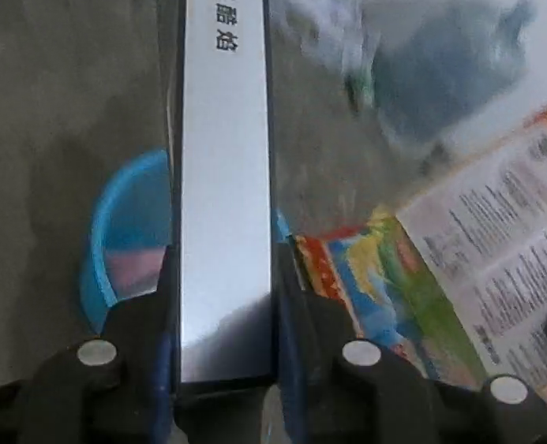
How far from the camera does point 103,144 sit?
0.725m

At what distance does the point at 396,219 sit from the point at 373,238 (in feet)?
0.054

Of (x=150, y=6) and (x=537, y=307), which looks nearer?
(x=537, y=307)

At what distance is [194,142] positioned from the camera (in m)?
0.104

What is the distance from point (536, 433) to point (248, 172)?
79 millimetres

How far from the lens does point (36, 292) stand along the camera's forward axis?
1.959 ft

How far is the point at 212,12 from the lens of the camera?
0.359 feet

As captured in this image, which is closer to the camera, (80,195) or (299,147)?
(80,195)

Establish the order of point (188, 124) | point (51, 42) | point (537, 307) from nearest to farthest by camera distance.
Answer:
point (188, 124), point (537, 307), point (51, 42)

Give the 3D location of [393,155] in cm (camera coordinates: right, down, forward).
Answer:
(29.7, -15.6, 116.8)

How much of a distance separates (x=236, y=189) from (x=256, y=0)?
4.9 centimetres

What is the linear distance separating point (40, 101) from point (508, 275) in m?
0.691

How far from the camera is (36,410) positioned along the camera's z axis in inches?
2.56

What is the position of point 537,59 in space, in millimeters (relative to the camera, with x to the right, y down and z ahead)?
(692, -385, 1073)

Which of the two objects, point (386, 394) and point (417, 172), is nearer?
point (386, 394)

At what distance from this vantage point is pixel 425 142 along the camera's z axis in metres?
1.193

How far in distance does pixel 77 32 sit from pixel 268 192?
2.628ft

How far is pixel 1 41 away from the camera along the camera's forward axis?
66.5 cm

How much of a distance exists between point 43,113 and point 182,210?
685mm

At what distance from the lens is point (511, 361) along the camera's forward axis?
24.1 cm

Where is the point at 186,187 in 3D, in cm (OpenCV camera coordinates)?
(-1.9, -0.7, 10.3)

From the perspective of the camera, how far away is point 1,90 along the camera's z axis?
644mm

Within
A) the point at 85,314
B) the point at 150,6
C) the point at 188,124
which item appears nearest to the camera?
the point at 188,124
